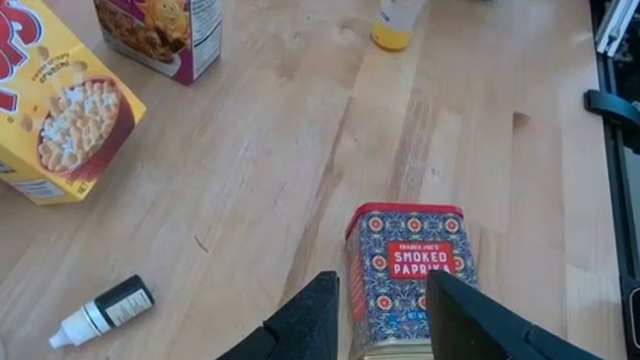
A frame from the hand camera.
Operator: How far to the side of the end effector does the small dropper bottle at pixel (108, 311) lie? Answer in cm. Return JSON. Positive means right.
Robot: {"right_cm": -12.5}
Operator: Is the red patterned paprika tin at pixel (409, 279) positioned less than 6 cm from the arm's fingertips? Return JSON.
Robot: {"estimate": false}
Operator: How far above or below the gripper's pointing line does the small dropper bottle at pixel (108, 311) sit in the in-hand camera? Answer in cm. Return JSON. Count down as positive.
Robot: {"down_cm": 6.4}
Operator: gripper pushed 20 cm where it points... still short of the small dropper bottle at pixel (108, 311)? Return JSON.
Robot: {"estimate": false}
